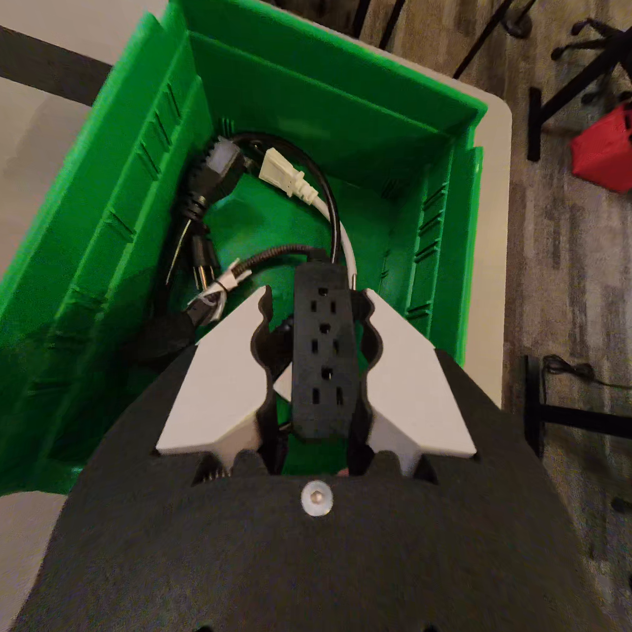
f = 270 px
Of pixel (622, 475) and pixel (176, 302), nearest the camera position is pixel (176, 302).
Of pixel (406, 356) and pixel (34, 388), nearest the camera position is pixel (406, 356).
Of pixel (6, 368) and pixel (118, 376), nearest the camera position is pixel (6, 368).
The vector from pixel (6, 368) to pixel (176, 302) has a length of 4 in.
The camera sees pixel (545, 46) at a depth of 75 in.
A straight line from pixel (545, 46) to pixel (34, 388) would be 126 in long.
